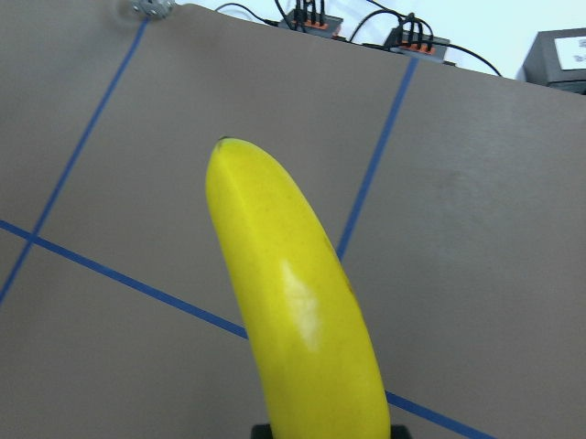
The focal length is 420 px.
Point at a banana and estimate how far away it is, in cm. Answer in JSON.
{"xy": [302, 315], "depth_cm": 13.8}
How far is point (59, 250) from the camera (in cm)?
58.9
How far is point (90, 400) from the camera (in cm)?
53.8
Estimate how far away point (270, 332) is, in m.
0.141
